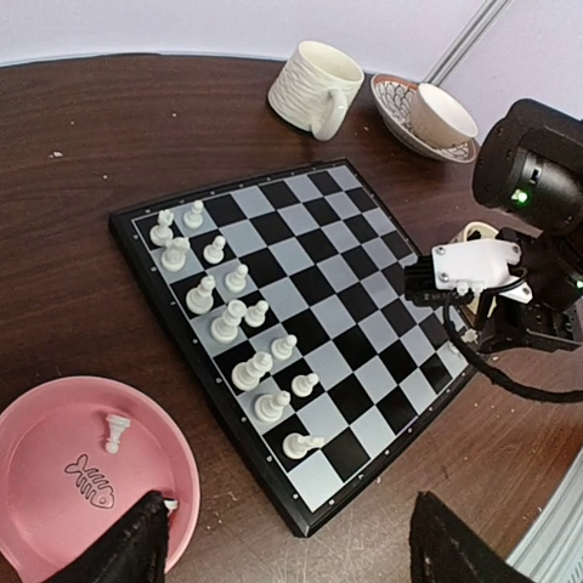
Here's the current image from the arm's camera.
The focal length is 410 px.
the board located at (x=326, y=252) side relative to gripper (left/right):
right
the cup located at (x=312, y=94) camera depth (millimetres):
430
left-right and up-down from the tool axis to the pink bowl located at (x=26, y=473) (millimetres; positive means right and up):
[-159, -88]
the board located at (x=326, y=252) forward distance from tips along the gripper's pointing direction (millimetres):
292
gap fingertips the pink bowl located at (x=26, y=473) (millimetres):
196
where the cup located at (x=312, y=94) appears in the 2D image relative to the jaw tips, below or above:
above
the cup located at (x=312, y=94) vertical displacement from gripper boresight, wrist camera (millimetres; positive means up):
130
